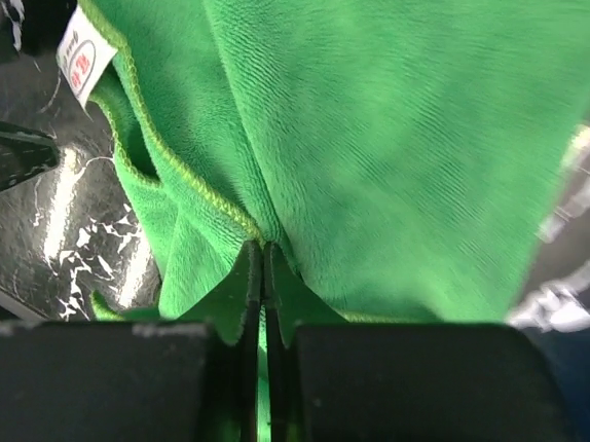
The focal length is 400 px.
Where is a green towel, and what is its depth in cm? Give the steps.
Pixel: (369, 110)
Endpoints: (114, 135), (569, 135)
Span in pixels = 569 - 114 = 455 px
Real span ≈ 16.5 cm
Depth = focal length × real span / span in pixels = 400 × 16.5 / 455 = 14.5 cm
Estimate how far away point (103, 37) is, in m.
0.15
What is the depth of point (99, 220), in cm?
21.6
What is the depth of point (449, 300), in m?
0.16
